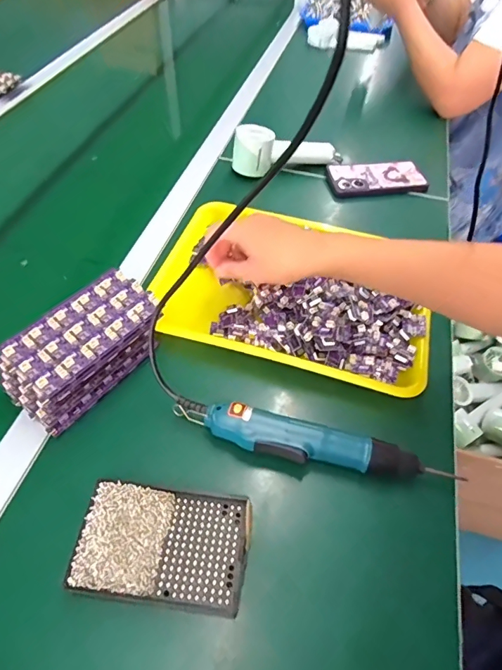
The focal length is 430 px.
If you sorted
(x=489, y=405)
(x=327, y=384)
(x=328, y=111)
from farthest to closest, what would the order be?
(x=328, y=111) > (x=489, y=405) > (x=327, y=384)

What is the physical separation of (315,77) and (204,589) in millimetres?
1184

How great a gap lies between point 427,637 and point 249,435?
22.0cm

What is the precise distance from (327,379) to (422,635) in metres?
0.23

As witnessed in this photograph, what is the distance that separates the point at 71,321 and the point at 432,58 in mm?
853

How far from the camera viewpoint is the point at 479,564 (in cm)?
106.1

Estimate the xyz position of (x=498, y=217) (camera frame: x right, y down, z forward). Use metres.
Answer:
(0.593, -0.281, 1.042)

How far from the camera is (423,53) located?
85.5cm

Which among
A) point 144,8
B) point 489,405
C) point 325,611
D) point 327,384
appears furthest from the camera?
point 144,8

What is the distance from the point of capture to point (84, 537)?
35.6cm

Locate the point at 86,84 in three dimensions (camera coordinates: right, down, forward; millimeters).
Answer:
(-476, -726, 1260)

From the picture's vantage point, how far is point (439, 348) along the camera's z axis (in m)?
0.49

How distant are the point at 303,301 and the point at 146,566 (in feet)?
1.04

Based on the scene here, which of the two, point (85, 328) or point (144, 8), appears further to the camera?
point (144, 8)

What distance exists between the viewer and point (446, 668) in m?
0.35

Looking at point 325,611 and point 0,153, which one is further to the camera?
point 0,153

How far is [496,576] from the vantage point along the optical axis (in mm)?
1050

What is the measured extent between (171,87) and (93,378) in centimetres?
144.0

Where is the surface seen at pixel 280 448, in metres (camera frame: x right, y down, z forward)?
(0.027, 0.106, 0.404)

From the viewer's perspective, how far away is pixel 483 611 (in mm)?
466

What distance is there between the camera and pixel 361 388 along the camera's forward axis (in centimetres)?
45.8

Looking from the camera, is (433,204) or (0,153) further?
(0,153)

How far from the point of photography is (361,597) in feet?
1.27
